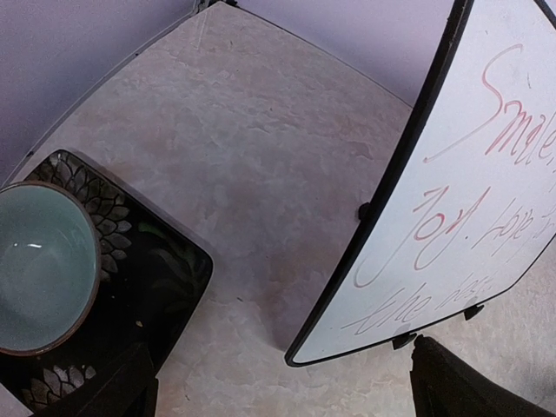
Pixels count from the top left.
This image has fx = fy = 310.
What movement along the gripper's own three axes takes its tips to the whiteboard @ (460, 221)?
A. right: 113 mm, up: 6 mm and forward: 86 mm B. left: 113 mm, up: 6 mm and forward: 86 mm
A

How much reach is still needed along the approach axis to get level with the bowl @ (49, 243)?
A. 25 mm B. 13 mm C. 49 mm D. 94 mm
D

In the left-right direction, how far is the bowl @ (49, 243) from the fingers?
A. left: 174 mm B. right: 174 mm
A

